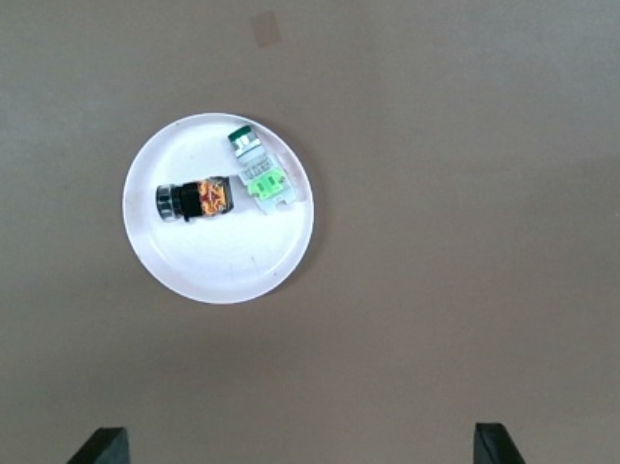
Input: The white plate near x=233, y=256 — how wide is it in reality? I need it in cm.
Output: Around 18.5 cm across.
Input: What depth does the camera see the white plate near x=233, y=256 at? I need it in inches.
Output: 23.0 in from the camera.
